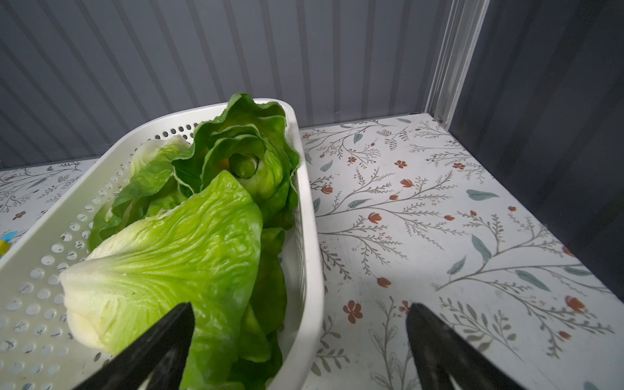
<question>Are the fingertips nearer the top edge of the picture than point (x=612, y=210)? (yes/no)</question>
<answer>no</answer>
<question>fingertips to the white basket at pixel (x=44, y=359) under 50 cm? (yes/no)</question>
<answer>yes</answer>
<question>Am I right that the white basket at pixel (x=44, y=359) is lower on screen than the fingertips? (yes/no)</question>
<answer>yes</answer>
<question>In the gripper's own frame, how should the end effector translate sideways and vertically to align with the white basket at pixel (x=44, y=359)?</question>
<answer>left by 20.2 cm; down by 9.8 cm</answer>
